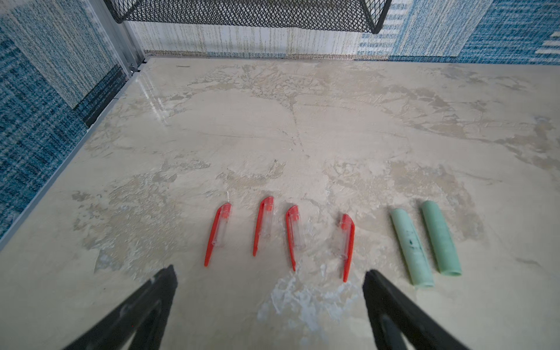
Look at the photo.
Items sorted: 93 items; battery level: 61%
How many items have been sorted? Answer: 93 items have been sorted.
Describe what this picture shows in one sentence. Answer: Several slim red items and a pair of pale green cylinders lie on a shiny beige surface, with dark gripper fingers at the bottom and a black mesh item at the top.
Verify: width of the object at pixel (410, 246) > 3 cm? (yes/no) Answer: No.
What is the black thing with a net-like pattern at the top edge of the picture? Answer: It is part of a black mesh item, possibly a wire basket or tray.
